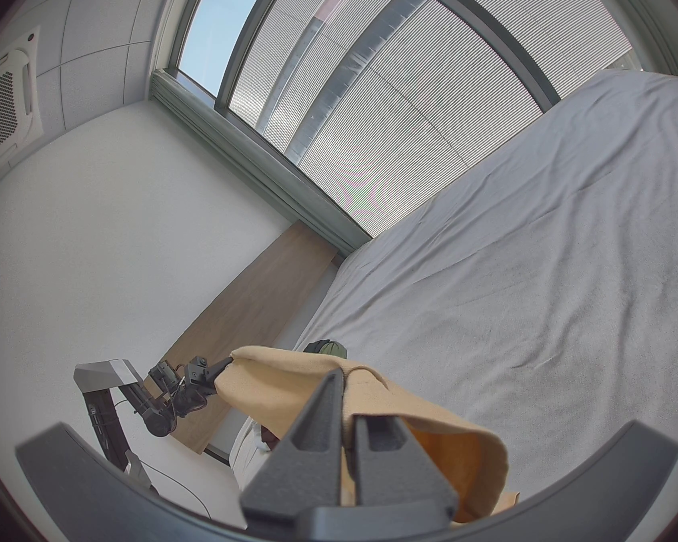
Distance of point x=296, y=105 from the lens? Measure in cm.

About 112.1 centimetres.

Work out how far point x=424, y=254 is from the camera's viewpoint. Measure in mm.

About 665 millimetres.

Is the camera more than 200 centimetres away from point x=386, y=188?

No.

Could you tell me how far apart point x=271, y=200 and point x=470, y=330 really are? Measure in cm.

About 154.3 centimetres.

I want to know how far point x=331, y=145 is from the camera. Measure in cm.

About 122.2 centimetres.

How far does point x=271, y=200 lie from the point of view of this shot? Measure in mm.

About 1502 millimetres.

